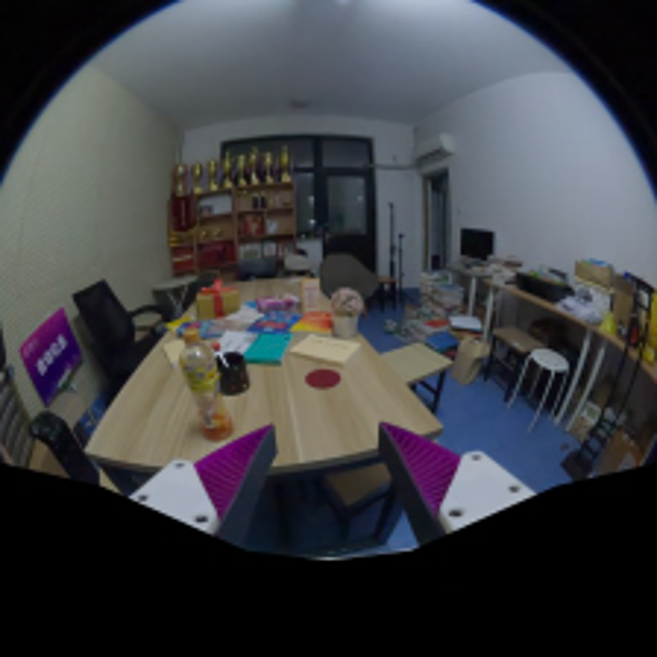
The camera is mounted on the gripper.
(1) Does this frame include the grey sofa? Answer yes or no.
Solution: No.
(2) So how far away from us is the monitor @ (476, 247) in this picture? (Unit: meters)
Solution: 2.58
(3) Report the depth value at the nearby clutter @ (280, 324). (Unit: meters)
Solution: 1.01
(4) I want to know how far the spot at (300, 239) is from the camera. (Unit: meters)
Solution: 3.71
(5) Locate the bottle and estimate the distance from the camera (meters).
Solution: (200, 373), 0.39 m
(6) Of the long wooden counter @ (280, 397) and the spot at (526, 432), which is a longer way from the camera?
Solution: spot at (526, 432)
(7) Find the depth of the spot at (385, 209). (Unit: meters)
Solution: 3.84
